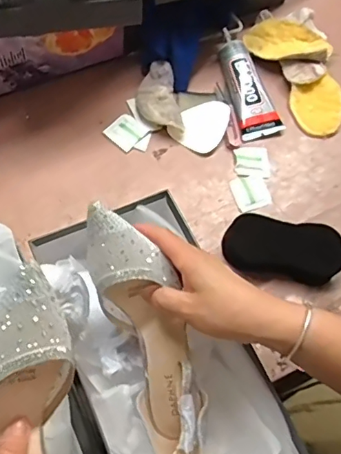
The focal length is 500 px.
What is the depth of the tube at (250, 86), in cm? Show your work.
Endpoints: (223, 28), (275, 134)
Real size ≈ 16.1 cm
Size in pixels = sqrt((275 - 223)^2 + (134 - 28)^2) = 118 px
Distance = focal length * real size / size in pixels = 500 * 16.1 / 118 = 68.2 cm
